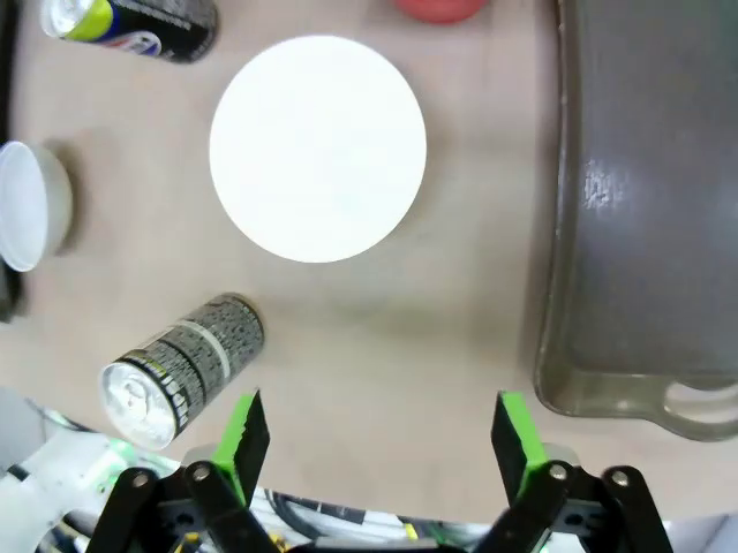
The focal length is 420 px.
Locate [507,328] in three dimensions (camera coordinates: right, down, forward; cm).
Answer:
(8.2, 2.7, 24.7)

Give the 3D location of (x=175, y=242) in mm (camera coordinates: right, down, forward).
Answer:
(-145, -31, 281)

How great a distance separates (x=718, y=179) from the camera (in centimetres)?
18.6

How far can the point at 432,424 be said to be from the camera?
277 millimetres

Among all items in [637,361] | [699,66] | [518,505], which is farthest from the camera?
[637,361]

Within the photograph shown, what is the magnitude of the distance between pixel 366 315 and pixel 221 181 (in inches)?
4.74

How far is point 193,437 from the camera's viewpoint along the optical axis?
1.100 feet

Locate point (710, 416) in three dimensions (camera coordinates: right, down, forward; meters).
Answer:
(0.233, 0.091, 0.213)

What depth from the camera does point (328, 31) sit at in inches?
8.55

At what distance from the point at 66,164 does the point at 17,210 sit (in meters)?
0.062

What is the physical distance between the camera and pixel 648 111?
0.188 meters

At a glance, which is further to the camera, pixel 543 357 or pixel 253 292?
pixel 253 292

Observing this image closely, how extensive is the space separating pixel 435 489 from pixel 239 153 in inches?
10.55

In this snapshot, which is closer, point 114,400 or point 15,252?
point 114,400

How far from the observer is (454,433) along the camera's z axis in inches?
10.83

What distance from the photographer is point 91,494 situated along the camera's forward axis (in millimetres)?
516

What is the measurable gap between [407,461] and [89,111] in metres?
0.378

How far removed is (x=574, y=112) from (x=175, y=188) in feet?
0.860

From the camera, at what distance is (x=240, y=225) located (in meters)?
0.207

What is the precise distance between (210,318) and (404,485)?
0.625 ft

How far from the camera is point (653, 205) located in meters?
0.203

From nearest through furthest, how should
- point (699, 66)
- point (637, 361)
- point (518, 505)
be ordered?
point (518, 505)
point (699, 66)
point (637, 361)

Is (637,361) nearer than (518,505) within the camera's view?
No
